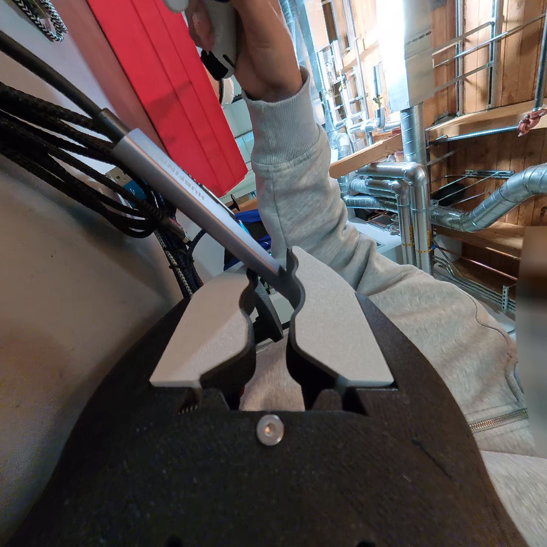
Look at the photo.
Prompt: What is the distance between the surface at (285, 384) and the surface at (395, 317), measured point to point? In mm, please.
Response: 187 millimeters

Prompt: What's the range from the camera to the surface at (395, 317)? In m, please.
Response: 0.338 meters

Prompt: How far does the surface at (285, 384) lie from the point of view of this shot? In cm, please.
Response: 29.9 centimeters

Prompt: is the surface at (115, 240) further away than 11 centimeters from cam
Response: Yes

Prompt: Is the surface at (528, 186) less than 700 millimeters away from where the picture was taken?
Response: No

